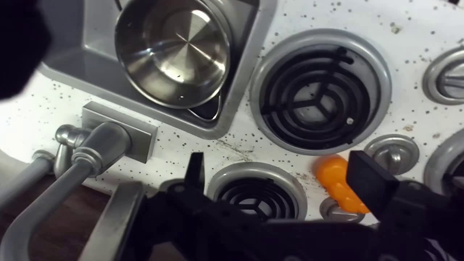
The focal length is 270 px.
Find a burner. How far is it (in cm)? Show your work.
Location: (321, 89)
Opposite edges: (250, 106), (389, 78)
Size in pixels = sqrt((389 - 250)^2 + (106 - 78)^2) = 142 px
Physical size ≈ 13.2 cm
Distance from the camera = focal length * physical size / size in pixels = 270 * 13.2 / 142 = 25.1 cm
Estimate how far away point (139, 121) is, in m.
0.334
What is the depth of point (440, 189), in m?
0.285
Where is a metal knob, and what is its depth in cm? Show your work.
Location: (392, 149)
Opposite edges: (378, 137), (412, 167)
Size in pixels = sqrt((412 - 378)^2 + (167 - 137)^2) = 45 px
Physical size ≈ 4.9 cm
Distance from the camera = focal length * physical size / size in pixels = 270 * 4.9 / 45 = 29.4 cm
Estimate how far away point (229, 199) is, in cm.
35.1
